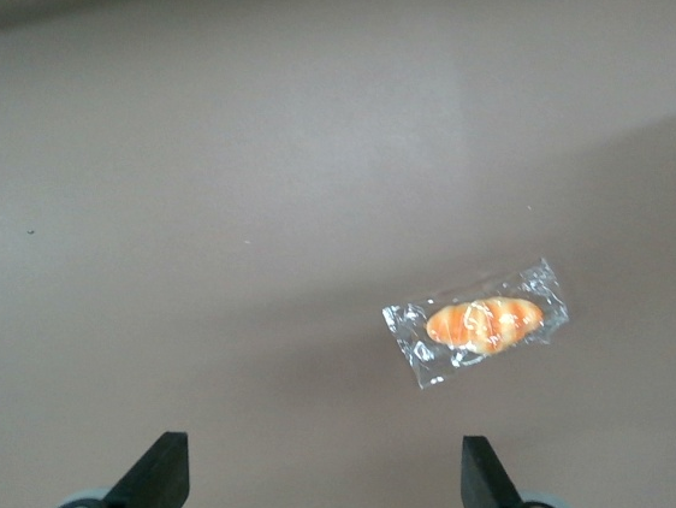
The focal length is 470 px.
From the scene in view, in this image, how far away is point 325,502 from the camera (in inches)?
22.39

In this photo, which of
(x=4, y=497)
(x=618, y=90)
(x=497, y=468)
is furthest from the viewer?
(x=4, y=497)

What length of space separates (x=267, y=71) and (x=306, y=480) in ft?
1.598

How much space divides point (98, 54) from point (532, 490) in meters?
0.725

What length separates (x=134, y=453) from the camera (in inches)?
22.74

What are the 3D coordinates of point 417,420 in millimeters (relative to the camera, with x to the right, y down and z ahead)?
(97, 201, 553)

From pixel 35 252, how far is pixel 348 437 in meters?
0.436

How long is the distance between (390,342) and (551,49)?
0.374 meters

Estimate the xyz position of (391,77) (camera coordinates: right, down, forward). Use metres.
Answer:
(0.060, -0.196, 0.523)

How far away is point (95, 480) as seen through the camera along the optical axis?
586mm

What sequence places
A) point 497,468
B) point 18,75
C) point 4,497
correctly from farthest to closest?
point 4,497 → point 18,75 → point 497,468

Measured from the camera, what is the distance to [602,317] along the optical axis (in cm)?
53.2

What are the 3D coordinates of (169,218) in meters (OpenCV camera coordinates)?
(-0.197, -0.041, 0.554)

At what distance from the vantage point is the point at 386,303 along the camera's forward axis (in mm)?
545

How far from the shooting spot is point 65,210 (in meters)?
0.560

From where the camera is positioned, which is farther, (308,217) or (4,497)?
(4,497)

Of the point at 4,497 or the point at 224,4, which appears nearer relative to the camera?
the point at 224,4

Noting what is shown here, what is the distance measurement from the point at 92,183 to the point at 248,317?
23.9cm

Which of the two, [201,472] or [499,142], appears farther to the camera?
[201,472]

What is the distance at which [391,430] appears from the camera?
0.556 m

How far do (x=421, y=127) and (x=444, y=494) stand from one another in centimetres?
44.0

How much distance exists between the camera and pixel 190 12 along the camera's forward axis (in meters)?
0.529

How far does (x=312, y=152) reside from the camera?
53.7 cm
